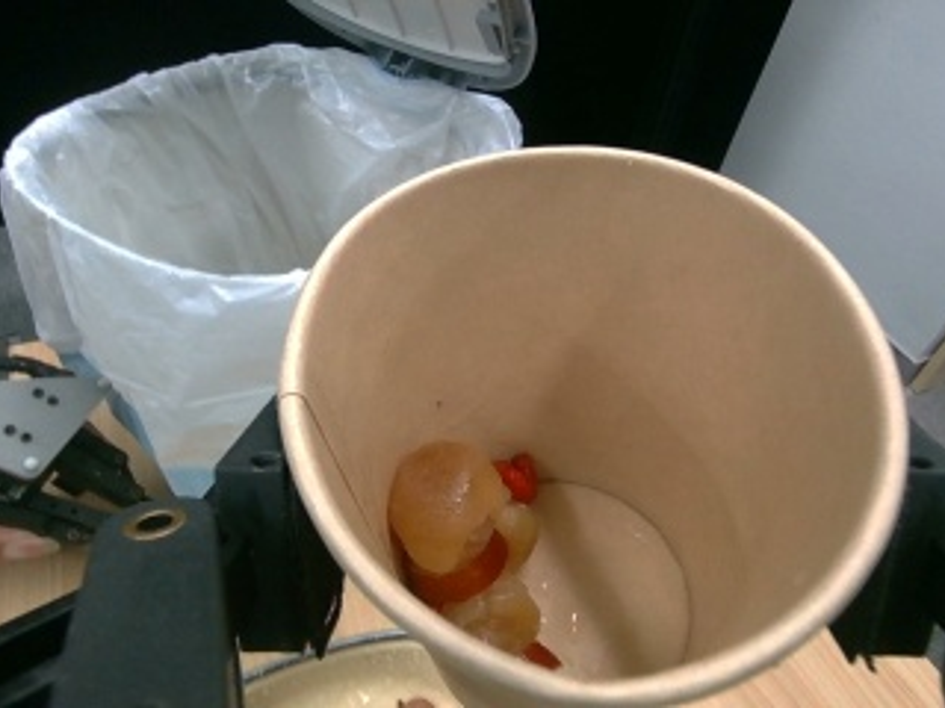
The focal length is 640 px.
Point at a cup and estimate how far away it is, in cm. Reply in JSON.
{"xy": [574, 308], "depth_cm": 12.7}
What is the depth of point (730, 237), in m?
0.093
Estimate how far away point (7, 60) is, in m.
1.047
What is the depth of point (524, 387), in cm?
15.0
